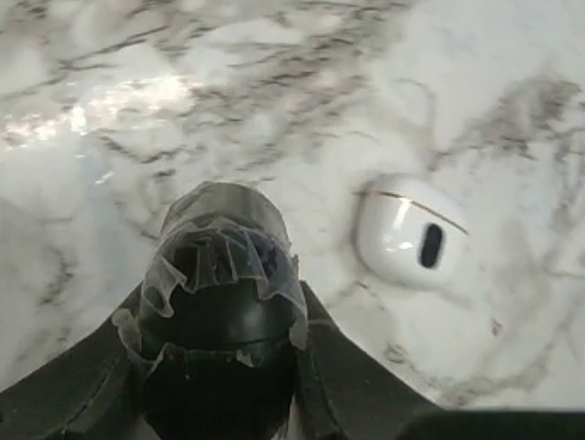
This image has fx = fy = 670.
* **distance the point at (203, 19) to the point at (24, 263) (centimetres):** 11.2
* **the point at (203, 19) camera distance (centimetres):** 25.0
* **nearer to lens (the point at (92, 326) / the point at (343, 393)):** point at (343, 393)
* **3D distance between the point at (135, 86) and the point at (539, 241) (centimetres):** 23.5
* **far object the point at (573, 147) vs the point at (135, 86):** point at (573, 147)
